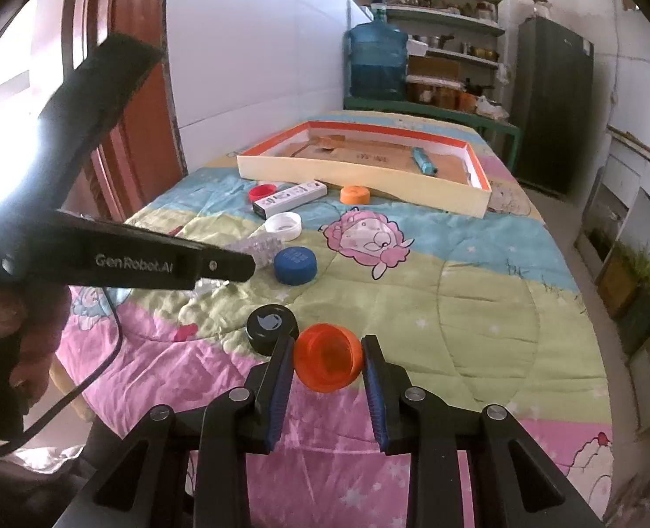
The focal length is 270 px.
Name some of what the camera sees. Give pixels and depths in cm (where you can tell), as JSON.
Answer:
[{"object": "brown door", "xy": [137, 104], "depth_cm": 24.3}, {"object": "white tiled wall", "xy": [256, 51], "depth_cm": 42.1}, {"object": "dark fridge", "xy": [550, 104]}, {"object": "water jug", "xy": [377, 60]}]

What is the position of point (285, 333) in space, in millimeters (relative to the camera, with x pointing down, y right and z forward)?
(37, -21, 141)

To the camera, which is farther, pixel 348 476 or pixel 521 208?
pixel 521 208

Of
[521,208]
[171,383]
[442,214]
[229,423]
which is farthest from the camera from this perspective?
[521,208]

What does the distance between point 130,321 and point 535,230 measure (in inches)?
15.67

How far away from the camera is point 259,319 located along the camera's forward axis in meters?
0.149

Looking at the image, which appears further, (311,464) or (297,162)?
(297,162)

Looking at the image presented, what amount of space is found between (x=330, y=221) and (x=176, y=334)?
16.0cm

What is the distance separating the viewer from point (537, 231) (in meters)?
0.236

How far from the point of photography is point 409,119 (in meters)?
0.702

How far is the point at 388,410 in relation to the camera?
0.229ft

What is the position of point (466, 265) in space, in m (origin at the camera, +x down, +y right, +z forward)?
(0.001, 0.113, 0.195)

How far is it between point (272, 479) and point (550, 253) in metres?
0.300

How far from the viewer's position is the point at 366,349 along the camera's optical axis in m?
0.105

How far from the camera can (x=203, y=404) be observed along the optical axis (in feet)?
0.381

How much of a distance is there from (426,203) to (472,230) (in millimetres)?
57

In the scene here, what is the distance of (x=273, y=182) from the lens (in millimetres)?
307

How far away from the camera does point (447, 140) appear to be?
1.312ft
